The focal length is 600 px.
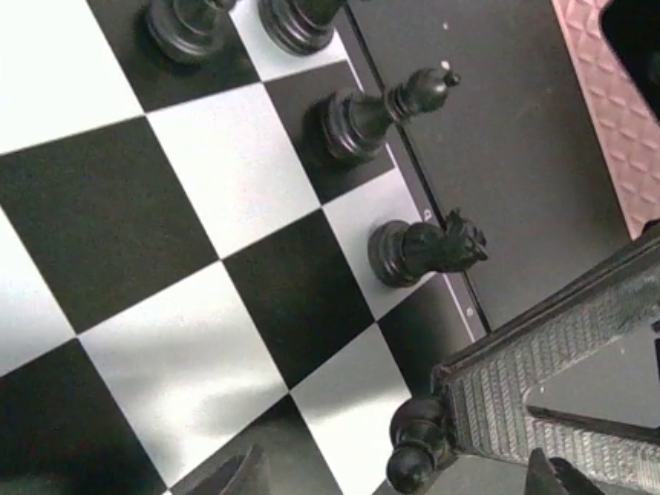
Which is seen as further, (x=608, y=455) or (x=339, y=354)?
(x=339, y=354)

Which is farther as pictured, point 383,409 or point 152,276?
point 383,409

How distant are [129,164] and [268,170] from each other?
0.032 meters

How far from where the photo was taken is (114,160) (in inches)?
4.55

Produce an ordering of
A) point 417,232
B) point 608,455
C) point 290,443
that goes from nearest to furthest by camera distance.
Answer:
point 608,455
point 290,443
point 417,232

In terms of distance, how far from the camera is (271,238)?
135 mm

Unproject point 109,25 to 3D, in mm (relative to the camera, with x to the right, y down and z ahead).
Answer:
(-42, -42, 121)

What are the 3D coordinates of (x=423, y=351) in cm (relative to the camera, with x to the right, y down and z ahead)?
(2.5, 2.8, 15.9)

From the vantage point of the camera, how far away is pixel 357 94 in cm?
14.9

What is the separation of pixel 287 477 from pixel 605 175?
0.247 metres

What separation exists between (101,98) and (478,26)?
177 millimetres

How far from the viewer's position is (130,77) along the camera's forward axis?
0.398 ft

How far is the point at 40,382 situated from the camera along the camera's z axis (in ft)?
0.326

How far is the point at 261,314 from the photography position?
0.421ft

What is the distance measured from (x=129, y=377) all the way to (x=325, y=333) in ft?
0.150

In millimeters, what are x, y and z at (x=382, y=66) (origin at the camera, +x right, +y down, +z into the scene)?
(17, -59, 200)

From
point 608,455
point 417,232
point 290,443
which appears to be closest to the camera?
point 608,455

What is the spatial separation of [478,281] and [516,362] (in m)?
0.103

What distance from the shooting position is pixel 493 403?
108 mm

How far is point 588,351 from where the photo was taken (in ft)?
0.345

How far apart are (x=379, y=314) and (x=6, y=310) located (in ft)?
0.268

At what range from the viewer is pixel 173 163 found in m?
0.123

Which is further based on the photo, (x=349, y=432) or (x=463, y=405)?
(x=349, y=432)
